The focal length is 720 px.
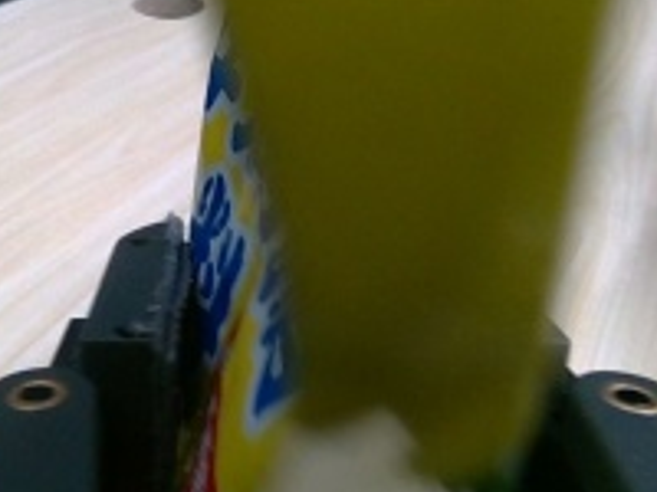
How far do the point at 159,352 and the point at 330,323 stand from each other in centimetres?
2.3

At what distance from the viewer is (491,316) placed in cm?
6.3

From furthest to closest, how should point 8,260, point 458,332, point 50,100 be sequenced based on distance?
point 50,100 → point 8,260 → point 458,332

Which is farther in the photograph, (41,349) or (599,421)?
(41,349)

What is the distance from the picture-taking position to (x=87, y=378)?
0.073 m

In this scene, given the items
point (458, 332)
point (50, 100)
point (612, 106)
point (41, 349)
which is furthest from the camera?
point (612, 106)

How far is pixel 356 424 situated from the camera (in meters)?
0.068

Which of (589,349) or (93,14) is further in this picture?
(93,14)

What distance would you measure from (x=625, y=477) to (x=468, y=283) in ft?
0.070

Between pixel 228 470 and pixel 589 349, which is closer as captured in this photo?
pixel 228 470

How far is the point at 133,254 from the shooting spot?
9.5 cm

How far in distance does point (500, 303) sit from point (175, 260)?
0.158 feet

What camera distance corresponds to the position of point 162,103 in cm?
36.3

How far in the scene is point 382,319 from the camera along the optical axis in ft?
0.203

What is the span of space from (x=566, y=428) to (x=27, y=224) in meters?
0.247

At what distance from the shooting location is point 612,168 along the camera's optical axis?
36.2cm

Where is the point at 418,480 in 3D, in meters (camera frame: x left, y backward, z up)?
(-0.009, -0.073, -0.023)

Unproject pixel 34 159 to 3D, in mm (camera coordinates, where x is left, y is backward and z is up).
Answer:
(134, -309, 40)

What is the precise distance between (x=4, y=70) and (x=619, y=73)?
35.6 cm

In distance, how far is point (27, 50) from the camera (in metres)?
0.393

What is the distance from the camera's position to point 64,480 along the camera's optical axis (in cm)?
5.8

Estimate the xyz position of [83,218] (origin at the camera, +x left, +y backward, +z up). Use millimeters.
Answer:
(101, -282, 12)

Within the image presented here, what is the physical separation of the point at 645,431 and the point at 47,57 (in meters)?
0.390
